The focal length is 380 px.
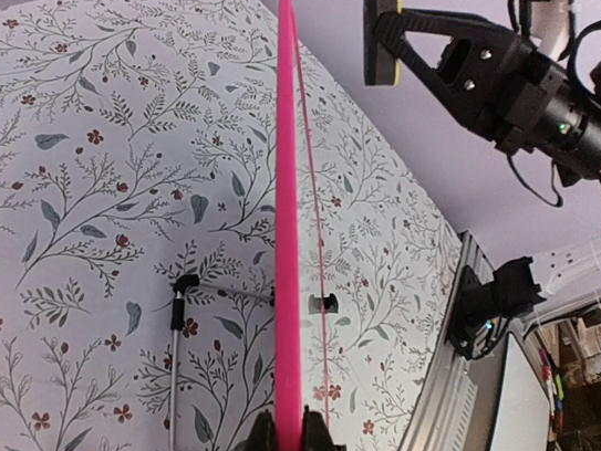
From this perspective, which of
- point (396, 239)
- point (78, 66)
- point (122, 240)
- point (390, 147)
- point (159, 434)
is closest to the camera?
point (159, 434)

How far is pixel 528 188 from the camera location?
659 mm

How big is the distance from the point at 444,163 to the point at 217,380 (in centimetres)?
61.5

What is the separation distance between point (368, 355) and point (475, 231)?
47.4 centimetres

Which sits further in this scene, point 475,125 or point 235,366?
point 235,366

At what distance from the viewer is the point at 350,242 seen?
0.487 m

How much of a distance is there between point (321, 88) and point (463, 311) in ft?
1.484

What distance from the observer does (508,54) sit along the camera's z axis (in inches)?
6.93

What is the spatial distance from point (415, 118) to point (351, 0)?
10.50 inches

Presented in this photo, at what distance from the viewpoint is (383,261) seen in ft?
1.697

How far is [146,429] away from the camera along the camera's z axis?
237 millimetres

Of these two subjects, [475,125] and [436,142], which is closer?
[475,125]

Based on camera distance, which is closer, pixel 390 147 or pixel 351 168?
pixel 351 168

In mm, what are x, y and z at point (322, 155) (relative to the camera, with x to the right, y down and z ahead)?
(32, -101, 537)

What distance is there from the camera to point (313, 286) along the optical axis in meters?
0.411

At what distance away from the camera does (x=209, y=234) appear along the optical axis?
35.6 cm

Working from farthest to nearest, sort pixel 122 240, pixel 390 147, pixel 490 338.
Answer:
pixel 390 147 → pixel 490 338 → pixel 122 240

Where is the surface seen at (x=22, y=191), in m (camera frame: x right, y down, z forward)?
(-0.227, -0.029, 0.251)

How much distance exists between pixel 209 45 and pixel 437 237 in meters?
0.502

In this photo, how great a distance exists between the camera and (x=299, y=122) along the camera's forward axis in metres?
0.537

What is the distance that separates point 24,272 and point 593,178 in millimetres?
437

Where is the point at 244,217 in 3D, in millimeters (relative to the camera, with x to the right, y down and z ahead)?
(-59, -9, 394)

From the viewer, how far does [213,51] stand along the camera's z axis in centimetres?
49.2
